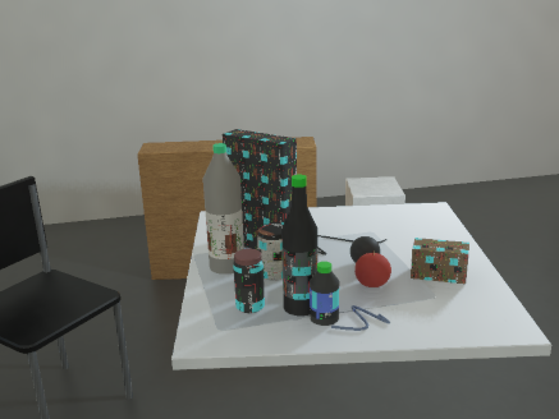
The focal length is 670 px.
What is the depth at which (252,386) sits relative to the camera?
2644 mm

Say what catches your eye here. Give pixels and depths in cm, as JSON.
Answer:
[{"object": "box", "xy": [262, 178], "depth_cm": 165.0}, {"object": "bottle", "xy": [223, 211], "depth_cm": 155.6}, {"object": "ball", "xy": [363, 247], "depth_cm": 159.7}, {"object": "jar", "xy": [271, 251], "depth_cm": 154.5}]

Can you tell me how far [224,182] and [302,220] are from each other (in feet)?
0.852

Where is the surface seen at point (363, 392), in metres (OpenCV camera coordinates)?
(0.330, 0.717, 2.591)

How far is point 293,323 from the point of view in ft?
4.592

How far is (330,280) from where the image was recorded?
1360 mm

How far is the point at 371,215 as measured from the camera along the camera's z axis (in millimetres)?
1949

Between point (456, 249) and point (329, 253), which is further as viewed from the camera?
point (329, 253)

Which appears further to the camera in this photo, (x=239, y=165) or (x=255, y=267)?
(x=239, y=165)

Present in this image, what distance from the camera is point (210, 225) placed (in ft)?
5.192

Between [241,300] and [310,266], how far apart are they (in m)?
0.171

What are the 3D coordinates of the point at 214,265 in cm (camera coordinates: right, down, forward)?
(-15.9, 13.5, 161.9)

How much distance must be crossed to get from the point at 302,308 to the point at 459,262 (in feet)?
1.269

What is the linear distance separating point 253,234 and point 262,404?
1060mm

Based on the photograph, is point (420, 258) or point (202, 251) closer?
point (420, 258)

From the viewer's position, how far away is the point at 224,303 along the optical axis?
1.483 metres

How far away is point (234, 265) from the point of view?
141.1 centimetres

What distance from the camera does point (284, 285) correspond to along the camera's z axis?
55.98 inches
